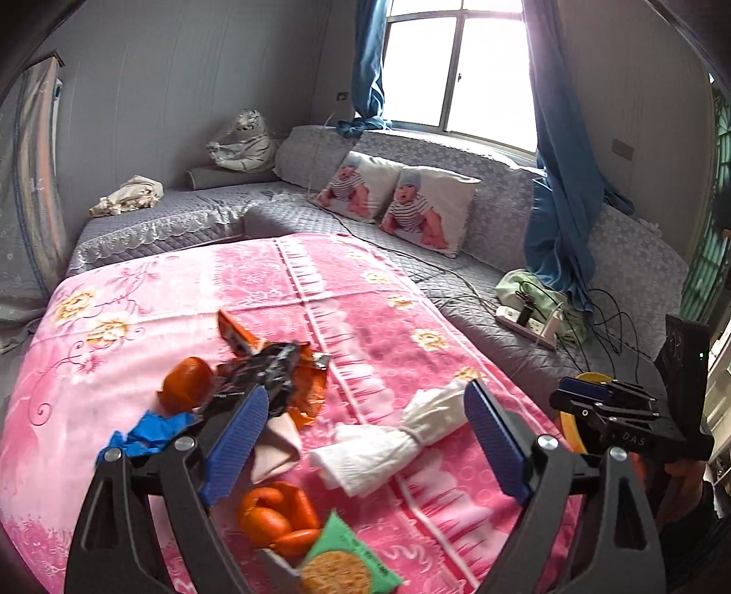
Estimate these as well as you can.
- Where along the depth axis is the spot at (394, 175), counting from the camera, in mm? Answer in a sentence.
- The z-distance from the camera to the spot at (394, 175) is 1276 millimetres.
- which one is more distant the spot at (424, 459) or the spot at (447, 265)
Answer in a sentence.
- Between the spot at (424, 459) and the spot at (447, 265), the greater distance from the camera belongs to the spot at (447, 265).
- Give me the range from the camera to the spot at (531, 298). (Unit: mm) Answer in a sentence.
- The spot at (531, 298) has a depth from the camera of 670 millimetres.
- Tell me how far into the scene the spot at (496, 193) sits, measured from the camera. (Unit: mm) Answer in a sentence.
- Measured from the camera, the spot at (496, 193) is 1091 millimetres away.
